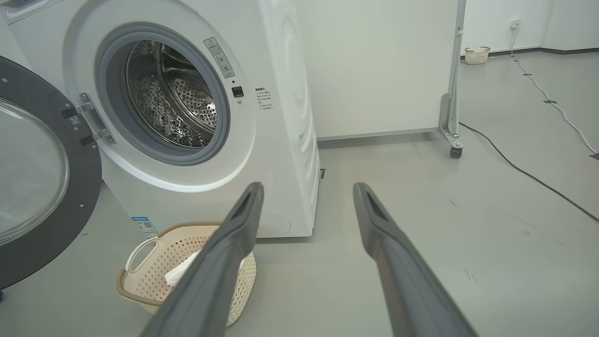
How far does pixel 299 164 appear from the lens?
0.614 m

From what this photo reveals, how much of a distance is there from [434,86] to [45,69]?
1.290 m

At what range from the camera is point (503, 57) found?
2.351m

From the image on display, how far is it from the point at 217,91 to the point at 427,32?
0.874 metres

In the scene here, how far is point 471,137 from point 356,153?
1.829ft

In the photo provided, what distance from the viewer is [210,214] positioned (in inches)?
27.59

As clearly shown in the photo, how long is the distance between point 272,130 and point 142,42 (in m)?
0.375

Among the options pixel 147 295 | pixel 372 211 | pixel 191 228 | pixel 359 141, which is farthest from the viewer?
pixel 359 141

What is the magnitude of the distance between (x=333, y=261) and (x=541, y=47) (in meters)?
3.550

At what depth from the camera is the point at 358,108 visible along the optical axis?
108.3 cm

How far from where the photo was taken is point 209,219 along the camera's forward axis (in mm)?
716

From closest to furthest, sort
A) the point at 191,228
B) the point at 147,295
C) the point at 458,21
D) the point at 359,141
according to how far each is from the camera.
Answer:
the point at 147,295 < the point at 191,228 < the point at 458,21 < the point at 359,141

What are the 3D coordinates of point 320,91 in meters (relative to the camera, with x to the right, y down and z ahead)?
(0.110, -0.423, 1.065)

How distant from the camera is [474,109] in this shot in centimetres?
137.4

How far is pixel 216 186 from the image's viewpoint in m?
0.640

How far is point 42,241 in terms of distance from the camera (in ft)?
1.551

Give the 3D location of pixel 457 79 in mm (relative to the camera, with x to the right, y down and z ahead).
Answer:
(685, -440, 953)

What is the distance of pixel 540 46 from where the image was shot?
2.357 m

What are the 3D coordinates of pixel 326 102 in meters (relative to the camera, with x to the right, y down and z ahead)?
(0.141, -0.382, 1.088)

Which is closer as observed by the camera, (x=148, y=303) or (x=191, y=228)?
(x=148, y=303)

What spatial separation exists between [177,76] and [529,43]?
3600 millimetres

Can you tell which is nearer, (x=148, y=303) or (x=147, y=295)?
(x=148, y=303)

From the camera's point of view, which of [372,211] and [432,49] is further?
[432,49]
